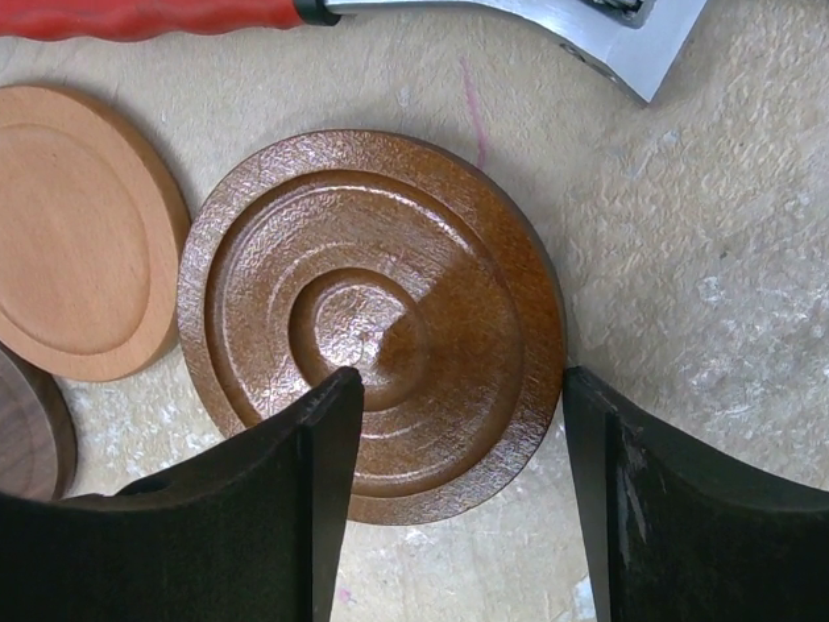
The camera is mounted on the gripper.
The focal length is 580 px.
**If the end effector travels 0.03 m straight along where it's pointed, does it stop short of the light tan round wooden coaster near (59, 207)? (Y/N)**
Y

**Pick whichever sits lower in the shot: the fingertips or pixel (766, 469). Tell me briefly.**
Pixel (766, 469) is lower in the shot.

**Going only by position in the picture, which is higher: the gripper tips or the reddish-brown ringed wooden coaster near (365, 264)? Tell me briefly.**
The reddish-brown ringed wooden coaster near (365, 264) is higher in the picture.

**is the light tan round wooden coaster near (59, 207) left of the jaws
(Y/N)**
Y

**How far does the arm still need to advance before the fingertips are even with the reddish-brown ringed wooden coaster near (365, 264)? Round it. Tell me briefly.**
0.02 m ahead.

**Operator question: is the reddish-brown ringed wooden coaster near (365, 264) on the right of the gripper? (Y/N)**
N

